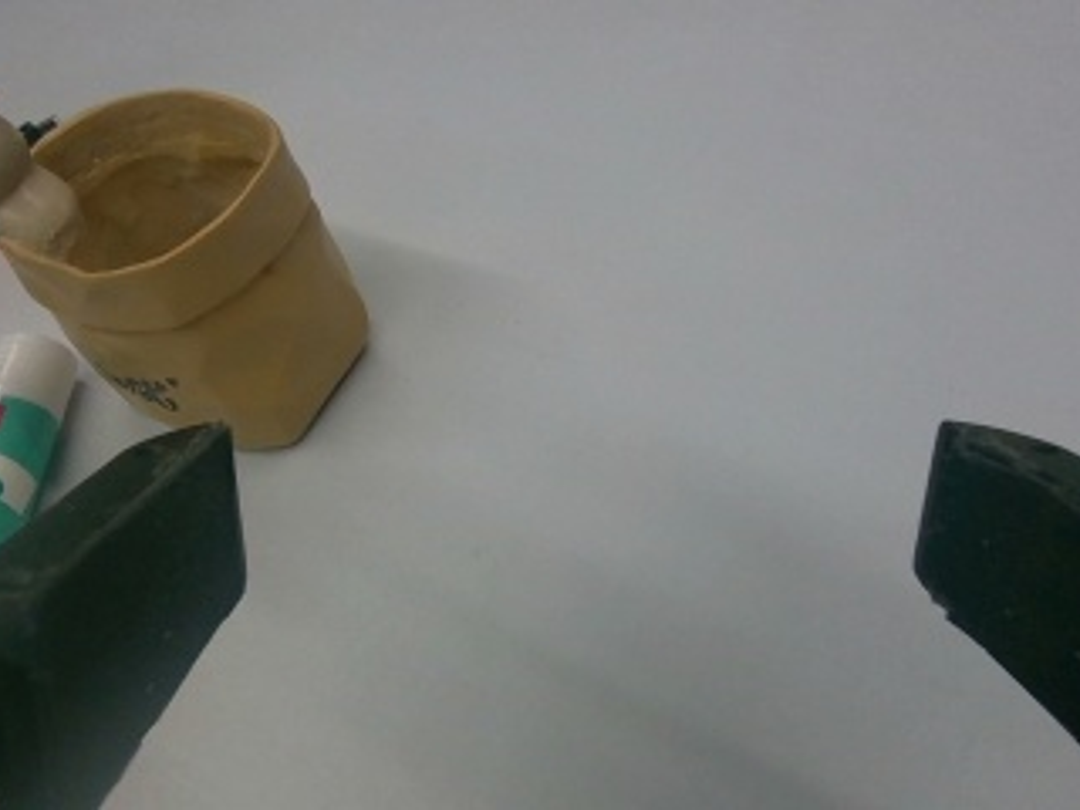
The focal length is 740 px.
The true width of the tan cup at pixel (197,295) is 7.2 cm.
